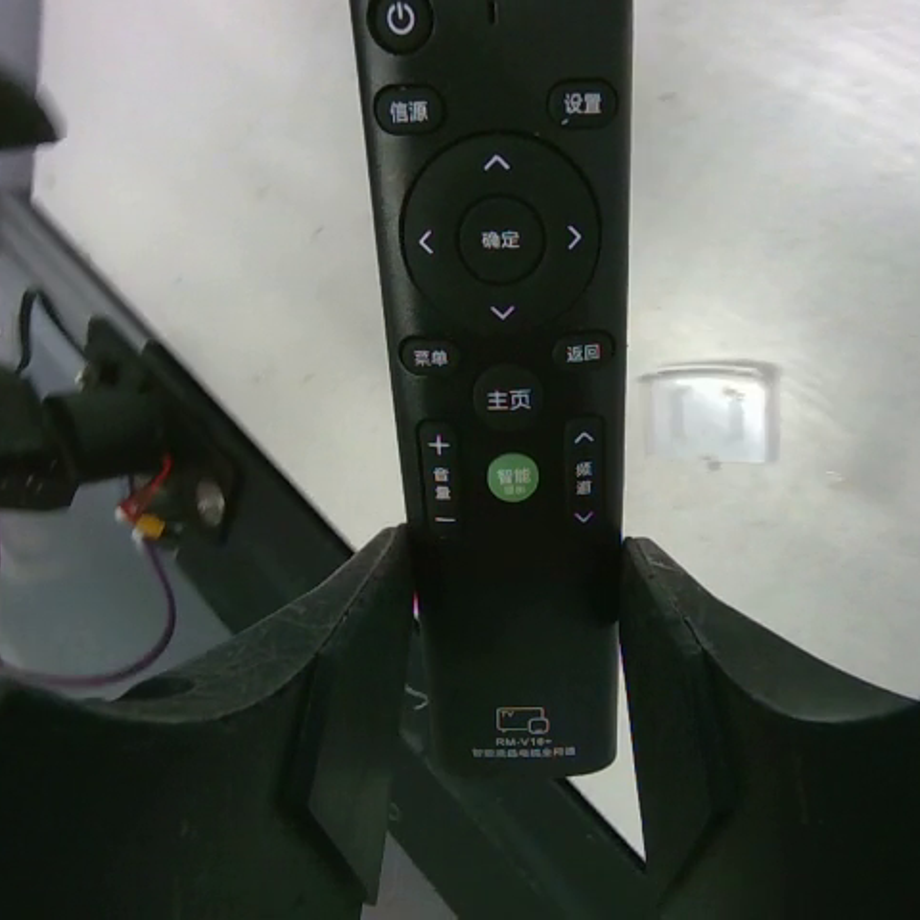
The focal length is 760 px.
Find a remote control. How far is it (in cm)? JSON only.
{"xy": [493, 100], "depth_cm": 10.4}
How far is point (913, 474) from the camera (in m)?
0.235
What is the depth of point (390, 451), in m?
0.387
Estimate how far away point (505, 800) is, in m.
0.378
